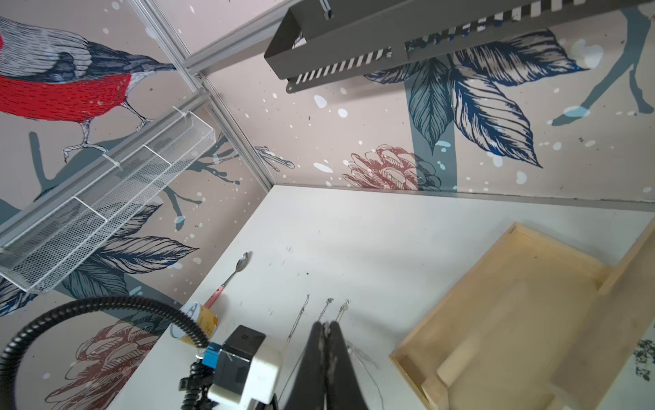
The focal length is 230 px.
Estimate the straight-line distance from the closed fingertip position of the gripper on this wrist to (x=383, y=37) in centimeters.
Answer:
28.1

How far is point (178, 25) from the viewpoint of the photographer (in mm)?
570

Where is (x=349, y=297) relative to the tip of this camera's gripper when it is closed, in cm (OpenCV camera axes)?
(4.7, 12.6, 36.6)

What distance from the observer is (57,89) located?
46.2 centimetres

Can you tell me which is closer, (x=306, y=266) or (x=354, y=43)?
(x=354, y=43)

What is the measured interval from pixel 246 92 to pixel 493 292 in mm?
702

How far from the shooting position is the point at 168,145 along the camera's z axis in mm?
589

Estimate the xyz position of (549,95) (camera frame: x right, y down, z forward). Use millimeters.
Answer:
(354, -157, 361)

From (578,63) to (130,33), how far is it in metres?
0.871

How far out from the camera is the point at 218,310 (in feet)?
1.860

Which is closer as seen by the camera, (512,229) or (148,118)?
(512,229)

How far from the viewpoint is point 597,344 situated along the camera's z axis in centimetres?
12.3

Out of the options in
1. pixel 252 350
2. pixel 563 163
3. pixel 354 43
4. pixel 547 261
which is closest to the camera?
pixel 252 350

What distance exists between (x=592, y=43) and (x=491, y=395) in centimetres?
45.3

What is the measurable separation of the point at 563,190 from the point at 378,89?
0.399 metres

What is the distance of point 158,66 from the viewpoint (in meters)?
0.593

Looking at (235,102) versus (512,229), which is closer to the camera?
(512,229)

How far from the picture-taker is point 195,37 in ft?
1.881

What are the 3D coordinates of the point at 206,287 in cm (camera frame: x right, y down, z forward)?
(-33.2, 21.9, 63.9)

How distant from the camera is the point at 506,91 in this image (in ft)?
1.257

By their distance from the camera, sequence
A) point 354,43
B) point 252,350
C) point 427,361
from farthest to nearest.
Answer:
1. point 427,361
2. point 354,43
3. point 252,350

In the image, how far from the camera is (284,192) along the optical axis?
79.7 cm

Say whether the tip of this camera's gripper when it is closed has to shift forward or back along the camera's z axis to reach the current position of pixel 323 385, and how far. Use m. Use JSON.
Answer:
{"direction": "back", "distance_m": 0.029}

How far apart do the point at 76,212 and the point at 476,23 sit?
72.9 cm

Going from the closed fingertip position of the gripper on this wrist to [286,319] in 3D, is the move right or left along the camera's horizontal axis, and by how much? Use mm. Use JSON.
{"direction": "left", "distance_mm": 84}

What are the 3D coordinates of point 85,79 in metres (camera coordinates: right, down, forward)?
(-0.516, -0.246, 0.492)

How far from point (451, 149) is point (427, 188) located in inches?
4.68
